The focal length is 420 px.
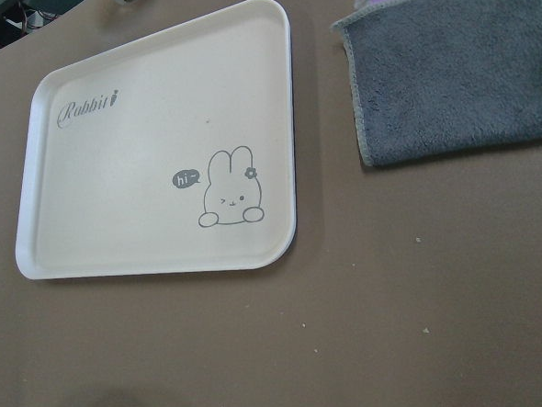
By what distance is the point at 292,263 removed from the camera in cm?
30.6

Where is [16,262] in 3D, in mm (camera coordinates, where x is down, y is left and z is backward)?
(62, 270, -449)

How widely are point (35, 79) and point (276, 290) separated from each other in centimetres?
39.3

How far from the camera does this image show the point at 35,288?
0.427 metres

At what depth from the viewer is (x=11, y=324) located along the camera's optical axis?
17.07 inches

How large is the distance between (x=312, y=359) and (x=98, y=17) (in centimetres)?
41.3

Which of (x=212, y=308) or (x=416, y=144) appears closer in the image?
(x=416, y=144)

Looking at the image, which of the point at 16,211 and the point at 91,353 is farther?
the point at 16,211

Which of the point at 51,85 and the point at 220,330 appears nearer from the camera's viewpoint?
the point at 220,330

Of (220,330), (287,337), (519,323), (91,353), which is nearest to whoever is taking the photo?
(519,323)

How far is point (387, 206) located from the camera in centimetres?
28.3

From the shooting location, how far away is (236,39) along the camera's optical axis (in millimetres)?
367

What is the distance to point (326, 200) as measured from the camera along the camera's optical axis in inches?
11.94

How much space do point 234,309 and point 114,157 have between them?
19.6 cm

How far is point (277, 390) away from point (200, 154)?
0.195 metres

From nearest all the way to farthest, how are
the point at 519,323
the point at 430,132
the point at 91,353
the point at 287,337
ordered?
the point at 519,323, the point at 430,132, the point at 287,337, the point at 91,353

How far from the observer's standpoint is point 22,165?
47.4 cm

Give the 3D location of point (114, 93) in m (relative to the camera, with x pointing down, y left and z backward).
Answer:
(-0.111, 0.157, -0.426)

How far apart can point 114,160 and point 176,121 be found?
0.257 ft

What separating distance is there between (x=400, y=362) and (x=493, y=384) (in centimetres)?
5.2

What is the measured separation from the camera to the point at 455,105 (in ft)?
0.875

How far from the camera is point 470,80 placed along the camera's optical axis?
0.265m

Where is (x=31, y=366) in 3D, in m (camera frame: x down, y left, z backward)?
(0.157, 0.231, -0.409)
